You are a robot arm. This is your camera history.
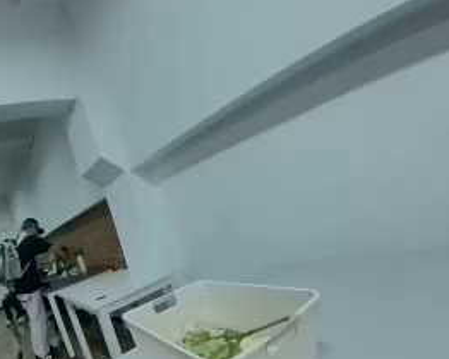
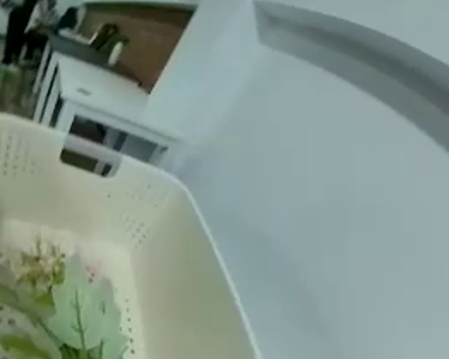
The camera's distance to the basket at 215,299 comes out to 0.24 m.
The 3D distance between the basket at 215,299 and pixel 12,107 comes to 2.76 m.
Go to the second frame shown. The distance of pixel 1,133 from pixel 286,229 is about 0.98 m.
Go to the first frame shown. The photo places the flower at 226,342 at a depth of 0.45 m.
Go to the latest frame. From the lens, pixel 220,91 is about 1.42 m away.
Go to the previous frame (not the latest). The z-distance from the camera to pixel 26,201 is 3.95 m.
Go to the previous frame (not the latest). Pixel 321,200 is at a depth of 1.23 m.
